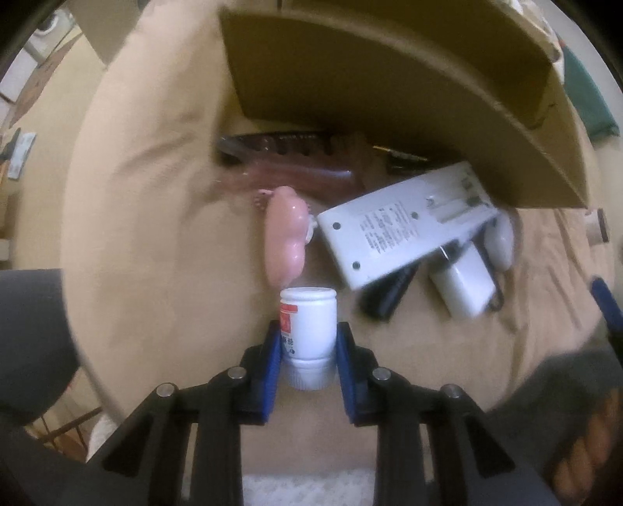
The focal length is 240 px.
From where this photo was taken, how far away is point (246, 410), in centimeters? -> About 6.3 cm.
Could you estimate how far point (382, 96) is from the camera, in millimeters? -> About 94 mm.
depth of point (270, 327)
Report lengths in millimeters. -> About 114 mm.
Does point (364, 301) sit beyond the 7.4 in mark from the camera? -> No.
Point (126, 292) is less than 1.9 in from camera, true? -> No.
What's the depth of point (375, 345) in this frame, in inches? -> About 5.6 in.
